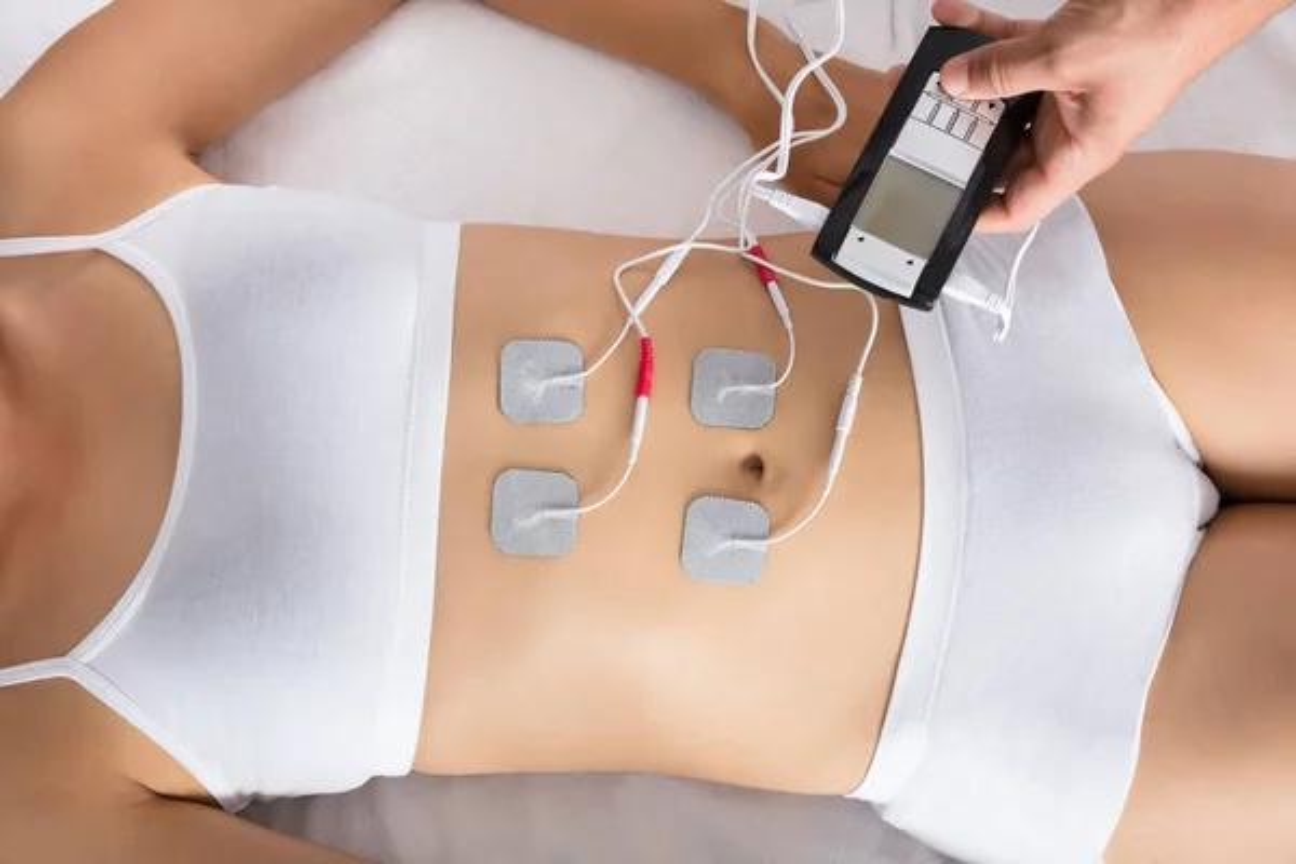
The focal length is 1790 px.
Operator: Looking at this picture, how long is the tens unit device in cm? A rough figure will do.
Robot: ~12 cm.
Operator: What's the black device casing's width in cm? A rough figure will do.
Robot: ~6 cm.
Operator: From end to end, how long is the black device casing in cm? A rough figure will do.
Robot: ~12 cm.
